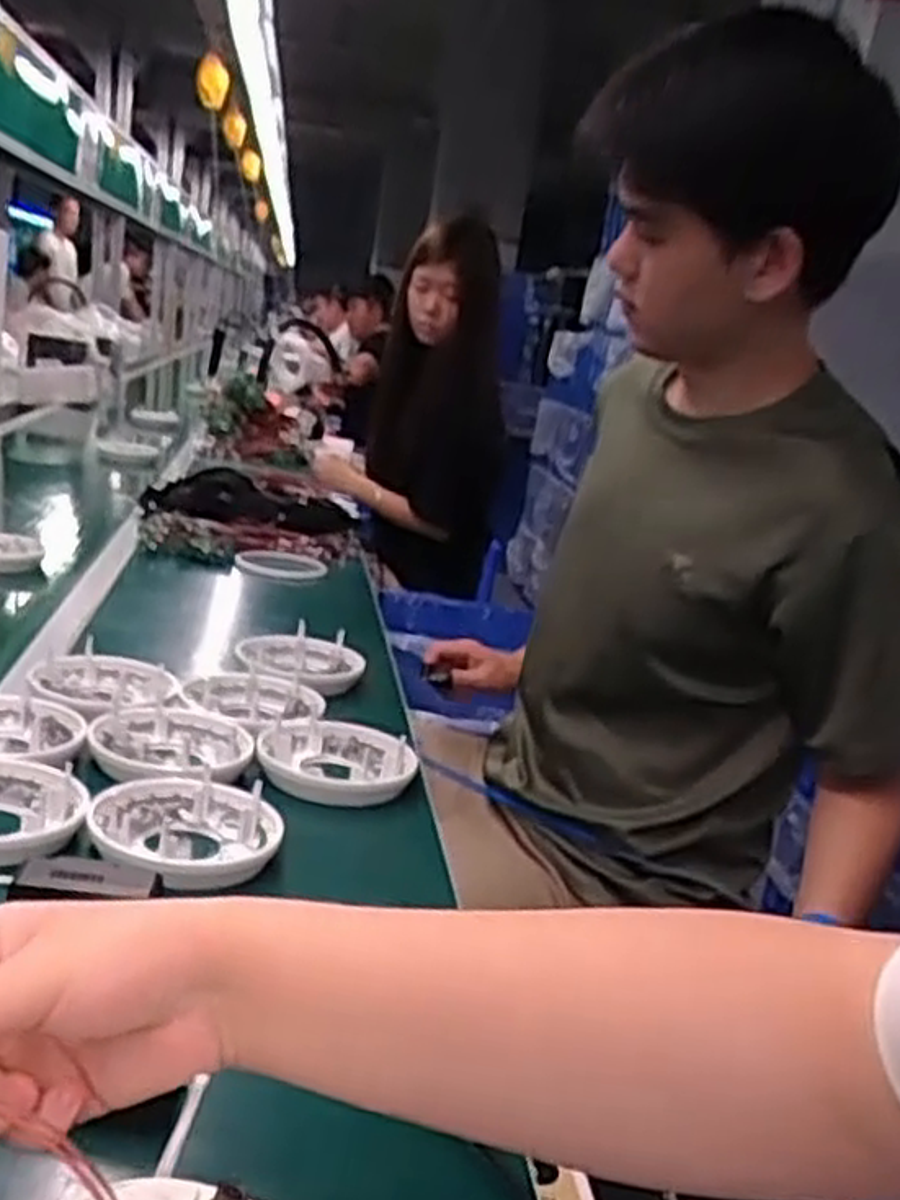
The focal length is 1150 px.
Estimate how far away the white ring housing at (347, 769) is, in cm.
95.3
